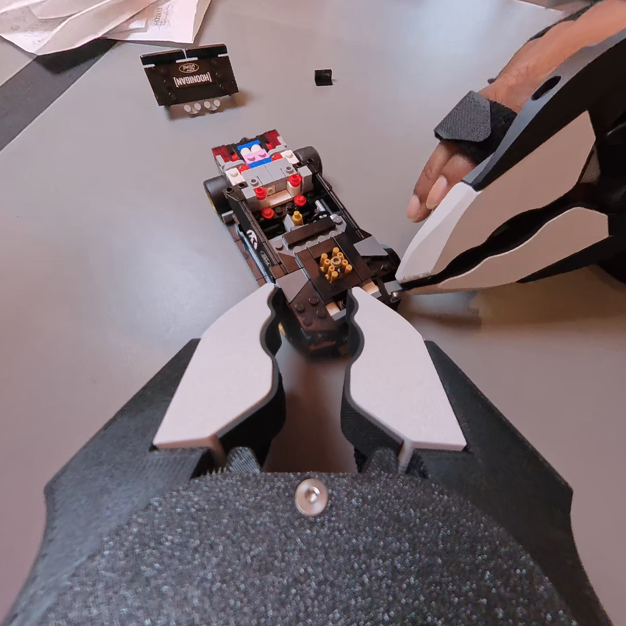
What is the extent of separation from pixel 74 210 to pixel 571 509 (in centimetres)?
34.4

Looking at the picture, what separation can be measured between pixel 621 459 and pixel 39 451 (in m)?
0.305

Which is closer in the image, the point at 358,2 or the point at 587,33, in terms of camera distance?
the point at 587,33

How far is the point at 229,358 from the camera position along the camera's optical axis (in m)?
0.085

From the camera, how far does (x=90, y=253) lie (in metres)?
0.175

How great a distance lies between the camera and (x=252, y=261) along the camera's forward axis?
0.568 feet

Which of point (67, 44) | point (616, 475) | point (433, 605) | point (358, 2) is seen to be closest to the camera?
point (433, 605)

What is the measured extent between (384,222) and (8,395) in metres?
0.244

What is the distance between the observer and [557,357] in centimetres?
16.9

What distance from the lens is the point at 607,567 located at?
0.131 m

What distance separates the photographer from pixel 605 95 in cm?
9.2

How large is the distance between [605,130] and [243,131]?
224 mm

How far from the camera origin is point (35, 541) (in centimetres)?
12.2

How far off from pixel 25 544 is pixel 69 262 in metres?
0.145

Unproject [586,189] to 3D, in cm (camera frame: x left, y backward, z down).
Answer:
(-12.6, -12.3, -5.8)

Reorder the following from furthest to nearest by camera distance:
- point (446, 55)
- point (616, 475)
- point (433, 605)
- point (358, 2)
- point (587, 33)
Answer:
point (358, 2) > point (446, 55) > point (616, 475) > point (587, 33) > point (433, 605)

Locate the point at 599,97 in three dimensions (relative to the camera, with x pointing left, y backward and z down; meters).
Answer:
(-0.100, -0.092, -0.076)

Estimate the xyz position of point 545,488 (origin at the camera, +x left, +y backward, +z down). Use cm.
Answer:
(-4.7, -5.4, 3.5)

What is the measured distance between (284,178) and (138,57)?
219 millimetres

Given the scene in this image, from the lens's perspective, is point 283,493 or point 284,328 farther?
point 284,328

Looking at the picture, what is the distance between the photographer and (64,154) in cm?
20.2

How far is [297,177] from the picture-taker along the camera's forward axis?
0.172 meters

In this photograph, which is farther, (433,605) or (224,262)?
(224,262)
